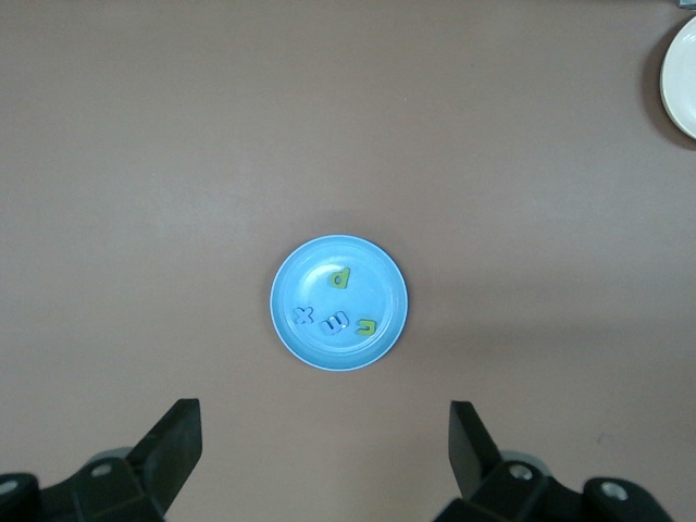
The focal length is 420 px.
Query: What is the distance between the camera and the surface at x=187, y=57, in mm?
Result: 615 mm
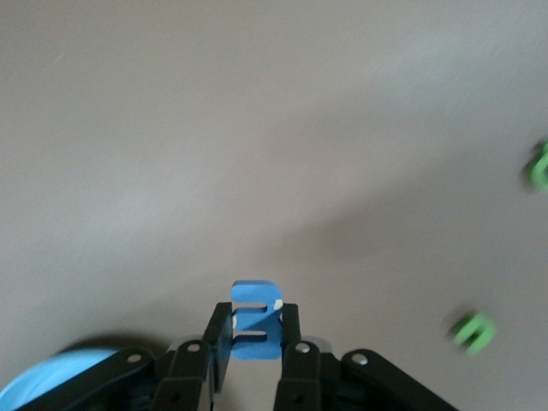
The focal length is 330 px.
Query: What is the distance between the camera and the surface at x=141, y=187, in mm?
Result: 251 mm
